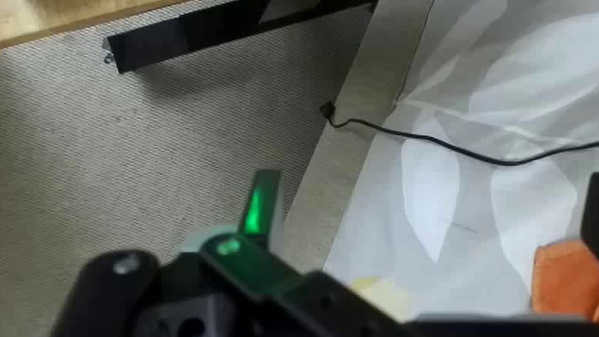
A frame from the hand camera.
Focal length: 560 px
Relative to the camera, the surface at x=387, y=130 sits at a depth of 673 mm.
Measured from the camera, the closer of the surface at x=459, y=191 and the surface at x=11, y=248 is the surface at x=459, y=191.
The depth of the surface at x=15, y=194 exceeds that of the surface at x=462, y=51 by 575 mm.
